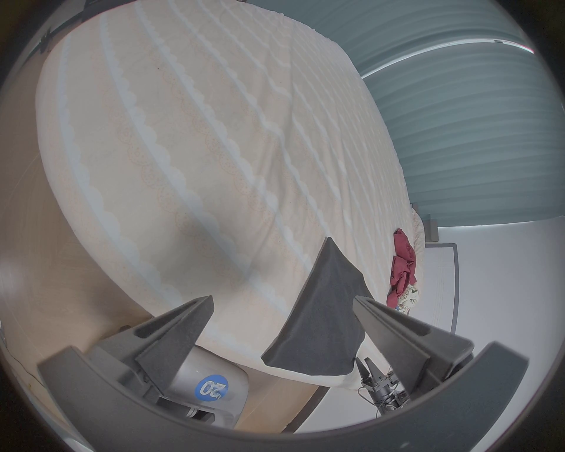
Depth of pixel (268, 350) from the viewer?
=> 172 millimetres
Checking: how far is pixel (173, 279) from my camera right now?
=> 121 millimetres
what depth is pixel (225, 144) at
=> 160 millimetres
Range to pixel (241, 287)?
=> 163 millimetres
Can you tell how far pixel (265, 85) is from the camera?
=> 197 millimetres
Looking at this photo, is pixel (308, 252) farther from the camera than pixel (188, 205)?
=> Yep
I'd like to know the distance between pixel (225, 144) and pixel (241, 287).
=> 166 millimetres
